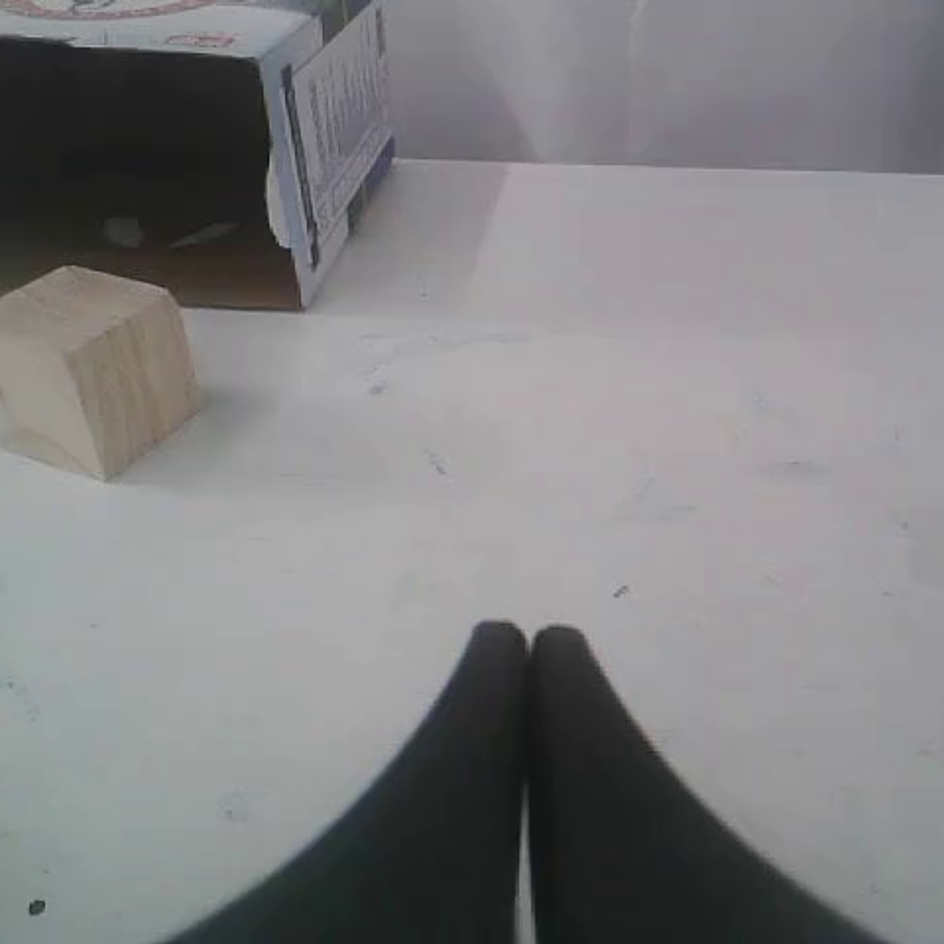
Input: At which pixel can you see the cube, and how far away, in inches? Return JSON.
Output: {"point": [89, 366], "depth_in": 15}
